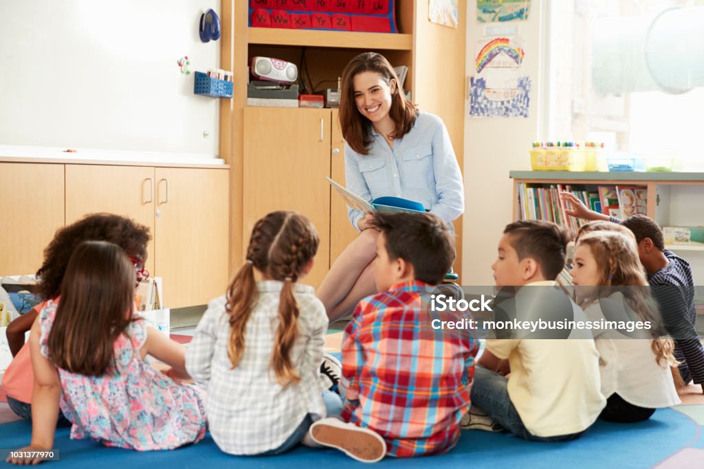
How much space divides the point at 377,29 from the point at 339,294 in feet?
6.07

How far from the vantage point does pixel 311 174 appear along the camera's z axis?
3.80 metres

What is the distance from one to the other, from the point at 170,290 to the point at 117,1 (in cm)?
128

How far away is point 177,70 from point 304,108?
634 mm

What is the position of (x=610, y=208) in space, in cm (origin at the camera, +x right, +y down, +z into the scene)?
(123, -12, 365)

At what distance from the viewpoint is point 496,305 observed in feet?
6.73

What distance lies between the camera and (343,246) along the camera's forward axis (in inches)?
151

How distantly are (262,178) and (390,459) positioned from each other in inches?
88.9

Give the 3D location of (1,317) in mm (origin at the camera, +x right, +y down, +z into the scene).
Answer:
(-1200, 285, 2629)

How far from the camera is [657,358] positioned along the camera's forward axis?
2.04 meters

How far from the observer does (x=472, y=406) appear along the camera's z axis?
203 centimetres

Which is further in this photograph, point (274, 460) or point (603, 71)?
point (603, 71)

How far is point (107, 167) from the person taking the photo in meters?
3.13

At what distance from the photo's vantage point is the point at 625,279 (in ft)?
6.79

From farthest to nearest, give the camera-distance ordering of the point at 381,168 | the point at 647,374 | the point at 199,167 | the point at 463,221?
the point at 463,221, the point at 199,167, the point at 381,168, the point at 647,374

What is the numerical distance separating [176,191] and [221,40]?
0.87 meters

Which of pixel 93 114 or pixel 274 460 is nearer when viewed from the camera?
pixel 274 460

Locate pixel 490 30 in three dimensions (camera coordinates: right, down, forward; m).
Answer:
(0.75, -1.10, 4.14)

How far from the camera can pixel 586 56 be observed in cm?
407

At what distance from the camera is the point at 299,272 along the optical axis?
5.69ft

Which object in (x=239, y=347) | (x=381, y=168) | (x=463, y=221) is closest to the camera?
(x=239, y=347)

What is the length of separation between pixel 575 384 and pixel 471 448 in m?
0.29

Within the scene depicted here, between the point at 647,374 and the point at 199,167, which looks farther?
the point at 199,167
